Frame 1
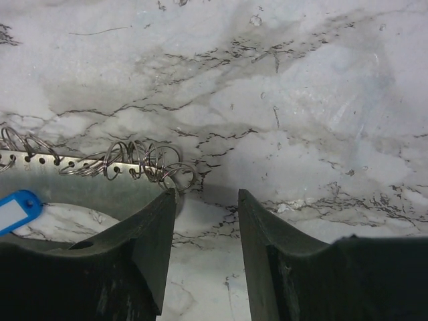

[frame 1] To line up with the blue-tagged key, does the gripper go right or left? left
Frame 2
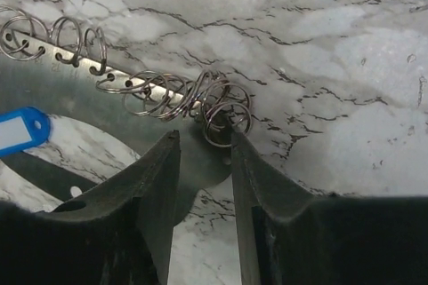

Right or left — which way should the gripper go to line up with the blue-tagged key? left
